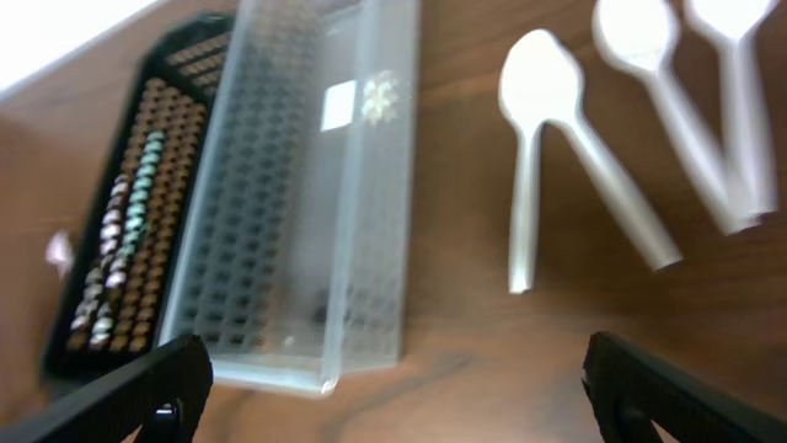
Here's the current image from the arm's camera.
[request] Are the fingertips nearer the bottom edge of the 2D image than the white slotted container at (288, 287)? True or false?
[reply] True.
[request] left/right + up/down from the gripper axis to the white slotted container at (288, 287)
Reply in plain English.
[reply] The sideways and vertical offset from the gripper's axis to the white slotted container at (288, 287) is 8.0 cm to the left and 10.4 cm down.
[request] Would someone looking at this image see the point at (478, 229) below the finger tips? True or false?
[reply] False.
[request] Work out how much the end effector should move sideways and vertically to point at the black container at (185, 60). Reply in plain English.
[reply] In the wrist camera view, aligning the jaws with the black container at (185, 60) takes a move of 19.0 cm to the left and 5.3 cm up.
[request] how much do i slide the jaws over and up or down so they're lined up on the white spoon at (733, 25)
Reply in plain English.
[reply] Getting the TCP in line with the white spoon at (733, 25) takes 19.4 cm to the right and 7.8 cm up.
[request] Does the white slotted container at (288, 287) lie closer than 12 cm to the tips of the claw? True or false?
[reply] false
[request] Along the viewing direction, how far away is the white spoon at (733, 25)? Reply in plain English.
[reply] The scene depth at the white spoon at (733, 25) is 22.5 cm.
